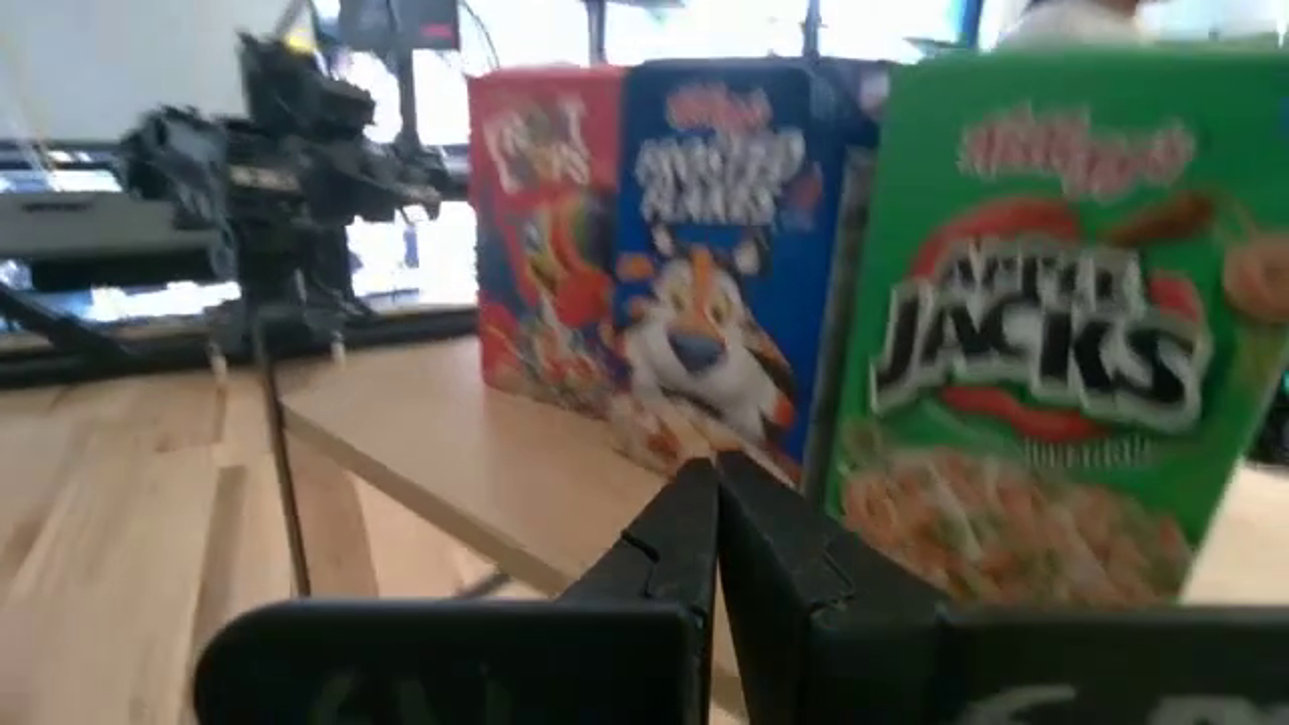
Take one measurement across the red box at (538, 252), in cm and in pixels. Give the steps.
Actual size: about 11.8 cm
Endpoints: (532, 395), (547, 69)
Size in pixels = sqrt((547 - 532)^2 + (395 - 69)^2) = 326 px
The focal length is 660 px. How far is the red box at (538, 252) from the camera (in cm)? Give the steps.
Distance = focal length * actual size / size in pixels = 660 * 11.8 / 326 = 23.9 cm
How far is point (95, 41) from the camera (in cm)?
239.8
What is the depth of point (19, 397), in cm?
56.1
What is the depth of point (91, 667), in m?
0.307
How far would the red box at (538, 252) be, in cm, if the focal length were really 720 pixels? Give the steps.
Distance = focal length * actual size / size in pixels = 720 * 11.8 / 326 = 26.1 cm
